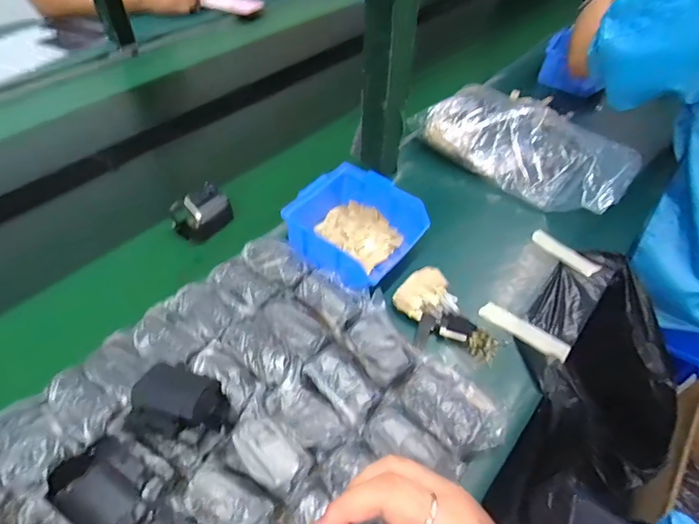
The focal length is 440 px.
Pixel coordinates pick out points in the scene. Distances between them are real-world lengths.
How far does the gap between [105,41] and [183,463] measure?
94.0cm

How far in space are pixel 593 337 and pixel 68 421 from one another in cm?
61.1

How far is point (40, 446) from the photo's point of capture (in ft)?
1.12

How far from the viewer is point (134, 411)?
0.35 metres

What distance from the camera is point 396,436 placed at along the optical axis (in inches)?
14.16

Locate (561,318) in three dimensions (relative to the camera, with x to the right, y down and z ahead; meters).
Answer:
(0.240, 0.064, 0.496)

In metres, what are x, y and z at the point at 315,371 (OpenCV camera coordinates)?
(-0.030, 0.098, 0.393)

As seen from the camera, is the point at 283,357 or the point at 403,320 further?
the point at 403,320

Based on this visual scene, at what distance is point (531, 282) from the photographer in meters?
0.53

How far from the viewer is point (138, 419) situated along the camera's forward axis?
0.35 meters

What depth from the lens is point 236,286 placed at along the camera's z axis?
451mm

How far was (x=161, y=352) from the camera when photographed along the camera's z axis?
39.8cm

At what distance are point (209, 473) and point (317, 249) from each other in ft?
0.82

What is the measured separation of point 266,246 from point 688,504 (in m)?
0.97

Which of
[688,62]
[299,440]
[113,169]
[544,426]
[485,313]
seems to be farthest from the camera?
[113,169]

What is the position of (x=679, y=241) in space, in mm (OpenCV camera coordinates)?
(542, -33, 720)

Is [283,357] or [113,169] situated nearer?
[283,357]

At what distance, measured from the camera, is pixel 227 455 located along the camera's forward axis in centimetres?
34.6

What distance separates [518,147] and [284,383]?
0.49 m

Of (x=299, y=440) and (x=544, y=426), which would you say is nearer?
(x=299, y=440)

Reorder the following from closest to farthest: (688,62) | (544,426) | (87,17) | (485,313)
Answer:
(544,426) → (485,313) → (688,62) → (87,17)

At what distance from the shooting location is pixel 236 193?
2.151ft

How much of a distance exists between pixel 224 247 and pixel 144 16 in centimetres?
81.5
